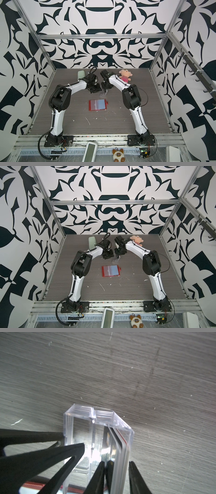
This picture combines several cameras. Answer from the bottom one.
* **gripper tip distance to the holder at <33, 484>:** 16.9 centimetres
